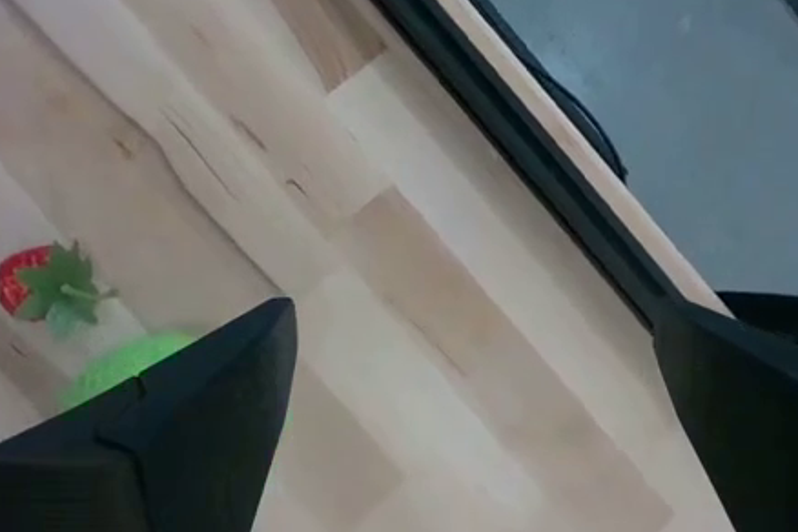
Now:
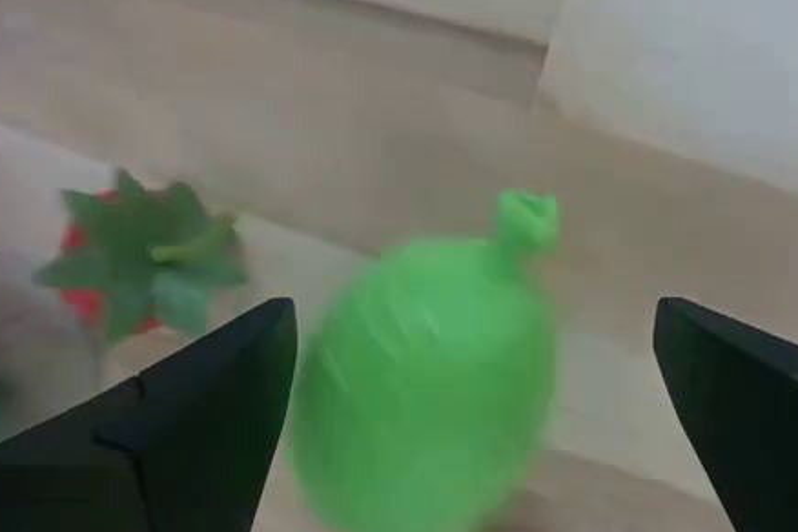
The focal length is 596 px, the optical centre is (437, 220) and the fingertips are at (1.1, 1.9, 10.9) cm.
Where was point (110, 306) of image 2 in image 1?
[27, 301]
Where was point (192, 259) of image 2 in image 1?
[79, 300]
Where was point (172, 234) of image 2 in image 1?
[76, 282]
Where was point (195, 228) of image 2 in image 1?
[87, 286]
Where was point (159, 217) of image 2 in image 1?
[77, 273]
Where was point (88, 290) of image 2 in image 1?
[25, 288]
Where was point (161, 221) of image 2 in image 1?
[76, 275]
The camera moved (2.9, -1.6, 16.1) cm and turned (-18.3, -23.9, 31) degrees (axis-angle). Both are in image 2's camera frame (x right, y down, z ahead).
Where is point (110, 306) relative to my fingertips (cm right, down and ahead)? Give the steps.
In image 1: (27, 301)
Lens distortion: small
Corrected for the turn = (27, 301) rotated by (18.3, 23.9, -31) degrees = (357, 223)
Shift in x = 357 - 110 = 247 px
Pixels from centre = 357 - 437 = -80 px
Depth = (focal length * move right - pixels from centre * move ahead) / shift = (596 * 2.9 - (-80) * 16.1) / 247 = (1728.4 - (-1288)) / 247 = 3016.4 / 247 = 12.2 cm
Right of the camera = (x - centre x) * depth / focal length = (110 - 437) * 12.2 / 596 = -6.7 cm
Down from the camera = (y - centre y) * depth / focal length = (306 - 220) * 12.2 / 596 = 1.8 cm
Offset = (right, down, depth) - fingertips = (-6.7, 1.8, 12.2) - (1.1, 1.9, 10.9) = (-7.8, -0.1, 1.3) cm
If I closed now, would that point be between the fingertips? no
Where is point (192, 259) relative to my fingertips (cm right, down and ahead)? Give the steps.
In image 1: (79, 300)
Lens distortion: small
Corrected for the turn = (79, 300) rotated by (18.3, 23.9, -31) degrees = (388, 204)
Shift in x = 388 - 192 = 196 px
Pixels from centre = 388 - 437 = -49 px
Depth = (focal length * move right - pixels from centre * move ahead) / shift = (596 * 2.9 - (-49) * 16.1) / 196 = (1728.4 - (-788.9)) / 196 = 2517.3 / 196 = 12.8 cm
Right of the camera = (x - centre x) * depth / focal length = (192 - 437) * 12.8 / 596 = -5.3 cm
Down from the camera = (y - centre y) * depth / focal length = (259 - 220) * 12.8 / 596 = 0.8 cm
Offset = (right, down, depth) - fingertips = (-5.3, 0.8, 12.8) - (1.1, 1.9, 10.9) = (-6.4, -1.1, 1.9) cm
If I closed now, would that point be between the fingertips? no
